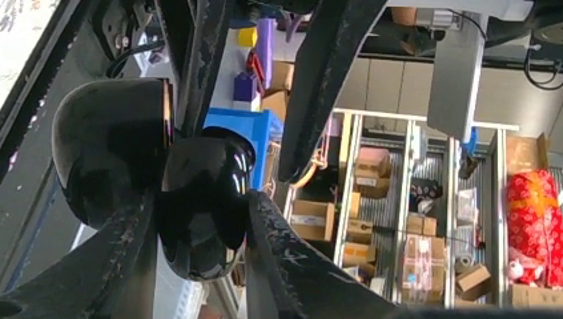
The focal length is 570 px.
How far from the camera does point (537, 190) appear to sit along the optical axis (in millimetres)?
4175

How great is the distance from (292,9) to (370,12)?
58 millimetres

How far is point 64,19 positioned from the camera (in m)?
0.421

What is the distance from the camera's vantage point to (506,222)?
4.098m

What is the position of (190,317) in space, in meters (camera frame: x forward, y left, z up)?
(0.864, 0.139, -0.237)

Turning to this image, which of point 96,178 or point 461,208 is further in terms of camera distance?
point 461,208

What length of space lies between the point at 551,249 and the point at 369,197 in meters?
1.206

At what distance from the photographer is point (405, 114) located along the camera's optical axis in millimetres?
4450

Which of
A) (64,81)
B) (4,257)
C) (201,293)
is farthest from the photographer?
(201,293)

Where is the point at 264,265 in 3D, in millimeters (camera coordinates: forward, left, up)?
(97, 3, -18)

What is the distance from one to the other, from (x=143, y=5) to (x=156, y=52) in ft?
0.269

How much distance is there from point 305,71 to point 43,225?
324 millimetres

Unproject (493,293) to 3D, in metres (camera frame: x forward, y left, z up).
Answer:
(3.957, -1.351, -0.861)

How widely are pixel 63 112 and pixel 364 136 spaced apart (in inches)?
173.71

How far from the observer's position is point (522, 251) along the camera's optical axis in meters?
4.014

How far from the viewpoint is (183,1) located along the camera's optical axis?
190mm

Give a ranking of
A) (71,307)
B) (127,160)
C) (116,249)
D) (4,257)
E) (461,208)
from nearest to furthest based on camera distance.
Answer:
1. (71,307)
2. (116,249)
3. (127,160)
4. (4,257)
5. (461,208)

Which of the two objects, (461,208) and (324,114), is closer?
(324,114)

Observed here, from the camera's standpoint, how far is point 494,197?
4.219 meters

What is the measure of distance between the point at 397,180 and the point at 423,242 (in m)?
0.541

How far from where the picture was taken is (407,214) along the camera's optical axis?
167.22 inches

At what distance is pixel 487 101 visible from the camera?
4.605 metres

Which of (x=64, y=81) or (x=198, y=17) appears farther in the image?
(x=64, y=81)
